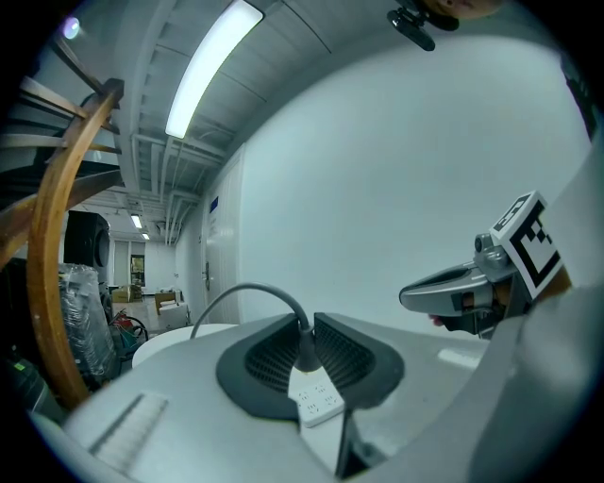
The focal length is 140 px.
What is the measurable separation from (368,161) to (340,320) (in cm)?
50.1

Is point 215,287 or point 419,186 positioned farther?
point 215,287

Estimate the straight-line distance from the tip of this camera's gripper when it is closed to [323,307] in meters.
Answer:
0.433

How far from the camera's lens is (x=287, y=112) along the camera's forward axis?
28.06 inches

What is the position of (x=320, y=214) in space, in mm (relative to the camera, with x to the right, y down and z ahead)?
(60, -105, 530)

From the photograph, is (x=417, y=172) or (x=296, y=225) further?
(x=296, y=225)

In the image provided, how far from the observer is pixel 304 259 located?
56.5cm

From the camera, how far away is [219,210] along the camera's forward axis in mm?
1238

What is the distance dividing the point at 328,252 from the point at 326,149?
0.421 m

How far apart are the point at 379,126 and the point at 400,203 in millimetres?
299

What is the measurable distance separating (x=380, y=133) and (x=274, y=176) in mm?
544

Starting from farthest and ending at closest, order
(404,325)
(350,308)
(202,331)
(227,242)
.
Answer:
(227,242), (202,331), (350,308), (404,325)

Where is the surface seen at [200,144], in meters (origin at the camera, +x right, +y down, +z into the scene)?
(-1.023, -0.964, 1.059)

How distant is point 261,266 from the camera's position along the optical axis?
738mm

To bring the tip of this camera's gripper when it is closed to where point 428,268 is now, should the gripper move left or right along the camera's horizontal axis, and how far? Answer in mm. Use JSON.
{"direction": "right", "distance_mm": 321}

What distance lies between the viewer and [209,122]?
1.017 meters

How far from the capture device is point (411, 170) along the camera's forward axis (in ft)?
1.110

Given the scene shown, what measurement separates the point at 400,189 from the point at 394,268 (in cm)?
23.2

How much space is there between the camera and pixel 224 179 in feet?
4.098

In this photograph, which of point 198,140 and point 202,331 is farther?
point 198,140

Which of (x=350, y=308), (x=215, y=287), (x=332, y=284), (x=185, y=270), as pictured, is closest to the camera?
(x=350, y=308)

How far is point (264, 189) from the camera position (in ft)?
2.523

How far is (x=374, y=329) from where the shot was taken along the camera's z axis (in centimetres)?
6.5

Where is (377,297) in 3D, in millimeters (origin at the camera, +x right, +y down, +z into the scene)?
(219, 165, 384)

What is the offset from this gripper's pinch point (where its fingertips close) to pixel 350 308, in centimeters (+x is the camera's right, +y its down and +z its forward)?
(14.3, 16.6, 32.2)

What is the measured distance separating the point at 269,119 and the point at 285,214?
0.809 metres

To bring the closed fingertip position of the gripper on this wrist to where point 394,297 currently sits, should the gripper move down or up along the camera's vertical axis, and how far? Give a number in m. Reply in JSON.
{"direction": "down", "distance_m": 0.105}
